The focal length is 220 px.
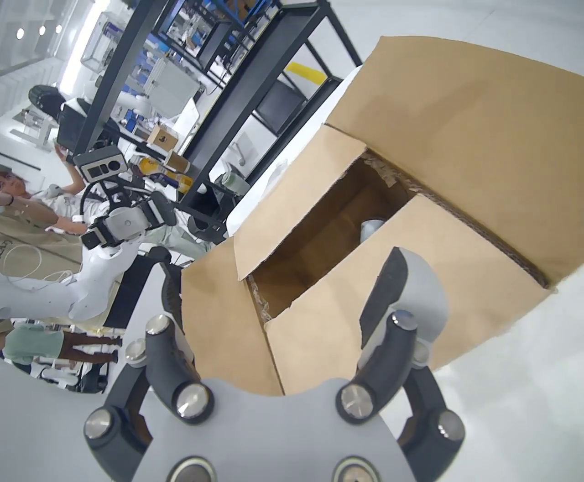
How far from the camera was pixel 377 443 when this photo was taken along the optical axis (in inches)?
1.99

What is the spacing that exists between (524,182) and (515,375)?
21.9cm

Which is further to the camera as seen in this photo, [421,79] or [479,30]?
[479,30]

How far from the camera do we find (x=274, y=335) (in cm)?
26.0

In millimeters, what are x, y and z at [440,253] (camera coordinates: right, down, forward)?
(121, 12, 170)

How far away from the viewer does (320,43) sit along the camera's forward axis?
179.6 centimetres

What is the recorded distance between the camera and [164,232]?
4.447ft

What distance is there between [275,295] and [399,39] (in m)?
0.37

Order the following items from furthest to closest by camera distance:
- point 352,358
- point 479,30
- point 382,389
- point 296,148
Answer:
point 479,30 → point 296,148 → point 352,358 → point 382,389

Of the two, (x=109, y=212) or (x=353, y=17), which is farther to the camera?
(x=353, y=17)

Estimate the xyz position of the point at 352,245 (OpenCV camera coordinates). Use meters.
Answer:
(0.118, 0.013, 0.397)

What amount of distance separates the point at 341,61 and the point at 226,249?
1804 mm

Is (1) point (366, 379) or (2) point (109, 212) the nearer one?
(1) point (366, 379)

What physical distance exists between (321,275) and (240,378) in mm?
227

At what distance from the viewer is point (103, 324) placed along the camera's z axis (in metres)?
0.76

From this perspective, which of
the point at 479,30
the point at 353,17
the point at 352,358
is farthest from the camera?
the point at 353,17

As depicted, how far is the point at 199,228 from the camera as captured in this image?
141.1cm

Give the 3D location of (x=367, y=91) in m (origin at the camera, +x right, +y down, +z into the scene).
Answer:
(0.097, -0.180, 0.259)

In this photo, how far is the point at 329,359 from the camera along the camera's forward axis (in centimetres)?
20.7

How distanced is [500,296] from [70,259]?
3.604 ft

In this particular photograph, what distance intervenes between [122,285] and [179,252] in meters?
0.68

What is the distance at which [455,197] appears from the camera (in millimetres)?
170

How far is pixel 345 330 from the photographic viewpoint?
207 millimetres
